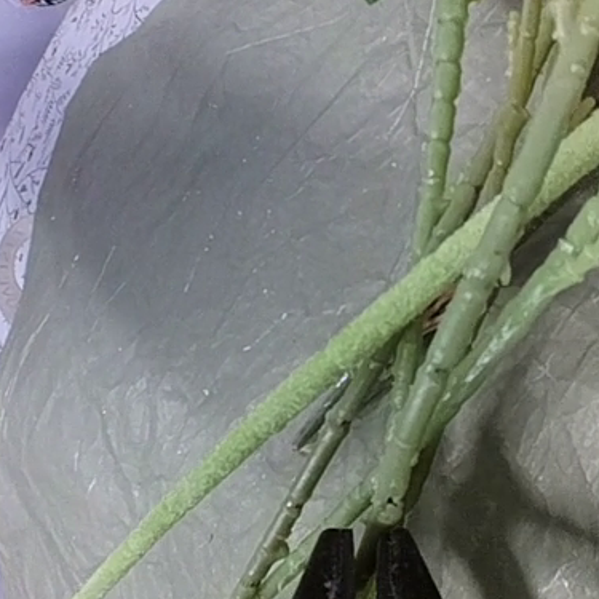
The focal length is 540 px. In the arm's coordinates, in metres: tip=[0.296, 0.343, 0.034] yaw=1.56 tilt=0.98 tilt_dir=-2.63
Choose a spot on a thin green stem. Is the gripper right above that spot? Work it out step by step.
Thin green stem: pixel (401, 475)
Where the gripper would land: (365, 549)
Gap right in the picture ≈ 0.013 m
Gap up in the picture ≈ 0.015 m
Picture right, in the arm's axes = (cos(yaw), sin(yaw)) = (cos(1.56), sin(1.56)) = (0.011, 1.000)
Picture up, in the arm's axes = (-sin(yaw), cos(yaw)) = (-1.000, 0.011)
Move = gap right × picture right + gap up × picture up = 0.013 × (0.011, 1.000) + 0.015 × (-1.000, 0.011) = (-0.015, 0.013) m
Goal = tip + move = (0.296, 0.343) + (-0.015, 0.013) = (0.281, 0.356) m
Distance to move = √((-0.015)² + 0.013²) = 0.01985 m
Lined up (within 0.02 m)? 0.01985 < 0.02, so yes
